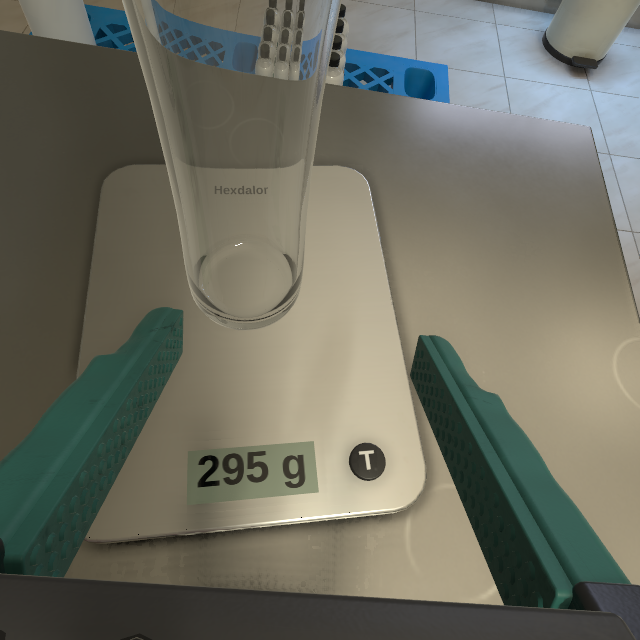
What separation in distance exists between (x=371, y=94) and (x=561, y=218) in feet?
0.58

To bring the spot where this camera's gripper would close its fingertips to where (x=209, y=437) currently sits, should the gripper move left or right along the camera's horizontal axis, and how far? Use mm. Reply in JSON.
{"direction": "left", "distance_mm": 46}

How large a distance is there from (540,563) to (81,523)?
0.08 metres

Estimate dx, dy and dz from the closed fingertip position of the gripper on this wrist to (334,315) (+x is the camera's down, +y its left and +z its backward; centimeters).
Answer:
(-1.1, -1.5, -10.0)

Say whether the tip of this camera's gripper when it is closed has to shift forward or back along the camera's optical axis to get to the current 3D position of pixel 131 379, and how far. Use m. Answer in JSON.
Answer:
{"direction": "back", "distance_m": 0.051}

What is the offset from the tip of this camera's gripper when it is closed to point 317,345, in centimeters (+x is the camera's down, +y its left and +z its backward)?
(0.6, -0.5, -9.1)

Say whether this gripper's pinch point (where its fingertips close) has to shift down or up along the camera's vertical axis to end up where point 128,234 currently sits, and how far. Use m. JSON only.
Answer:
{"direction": "up", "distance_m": 0.058}

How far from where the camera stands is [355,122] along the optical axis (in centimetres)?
37.0

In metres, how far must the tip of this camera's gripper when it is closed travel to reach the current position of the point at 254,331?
0.10

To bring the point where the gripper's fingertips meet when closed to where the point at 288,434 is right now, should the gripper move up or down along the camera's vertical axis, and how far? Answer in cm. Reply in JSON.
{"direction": "down", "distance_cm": 4.8}

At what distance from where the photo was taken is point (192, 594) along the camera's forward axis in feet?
0.18

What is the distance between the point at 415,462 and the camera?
0.772ft

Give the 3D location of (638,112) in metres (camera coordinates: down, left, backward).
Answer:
(-0.755, -1.159, -1.738)

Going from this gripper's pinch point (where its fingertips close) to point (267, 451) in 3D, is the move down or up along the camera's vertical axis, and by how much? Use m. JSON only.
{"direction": "down", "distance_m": 0.055}

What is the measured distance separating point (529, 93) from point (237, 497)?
1.92 metres

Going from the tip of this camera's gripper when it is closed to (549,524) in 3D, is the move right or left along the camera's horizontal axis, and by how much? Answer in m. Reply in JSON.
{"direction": "right", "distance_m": 0.049}

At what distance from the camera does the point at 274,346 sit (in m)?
0.26

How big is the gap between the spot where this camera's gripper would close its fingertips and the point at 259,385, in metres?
0.08

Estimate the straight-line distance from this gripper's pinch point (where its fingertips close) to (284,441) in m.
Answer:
0.08

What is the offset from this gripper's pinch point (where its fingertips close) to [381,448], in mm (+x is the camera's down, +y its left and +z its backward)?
(55, -37, -69)
